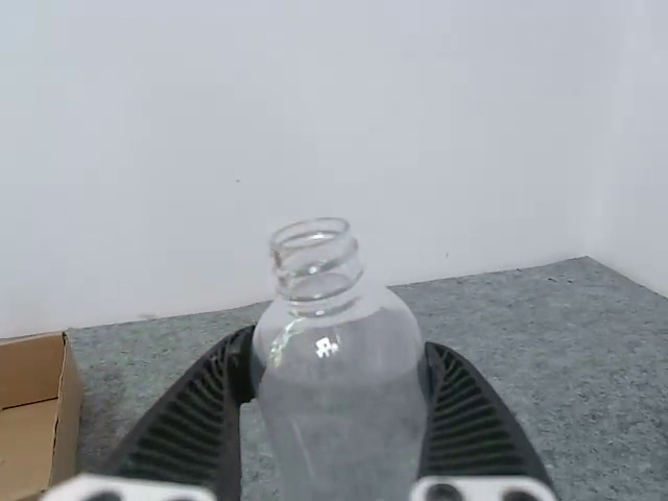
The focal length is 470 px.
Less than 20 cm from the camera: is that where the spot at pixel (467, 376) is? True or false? True
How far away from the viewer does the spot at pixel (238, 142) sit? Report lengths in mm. Roughly 484 mm
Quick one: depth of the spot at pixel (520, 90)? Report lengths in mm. Roughly 546 mm
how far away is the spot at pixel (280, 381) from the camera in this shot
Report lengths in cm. Roughly 11.0 cm
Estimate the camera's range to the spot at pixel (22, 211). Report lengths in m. Roughly 0.439 m
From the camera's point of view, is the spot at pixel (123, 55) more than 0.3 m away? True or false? True
